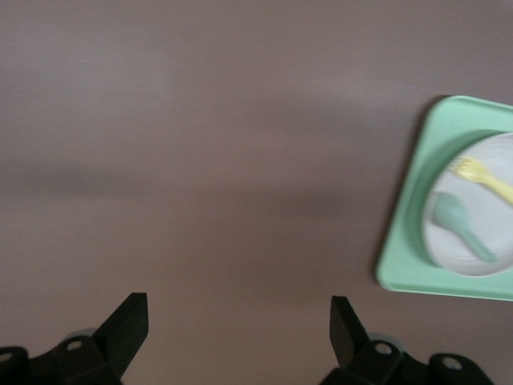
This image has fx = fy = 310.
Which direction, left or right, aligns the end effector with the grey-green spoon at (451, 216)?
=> From what I can see, right.
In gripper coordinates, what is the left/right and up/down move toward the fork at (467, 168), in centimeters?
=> You'd move 27.3 cm right and 7.7 cm up.
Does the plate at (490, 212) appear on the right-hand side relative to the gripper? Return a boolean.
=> true
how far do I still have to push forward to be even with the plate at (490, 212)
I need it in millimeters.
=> Around 252 mm forward.
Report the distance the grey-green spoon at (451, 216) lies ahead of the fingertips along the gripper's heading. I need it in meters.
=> Roughly 0.236 m.
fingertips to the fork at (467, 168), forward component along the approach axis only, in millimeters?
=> Close to 232 mm.
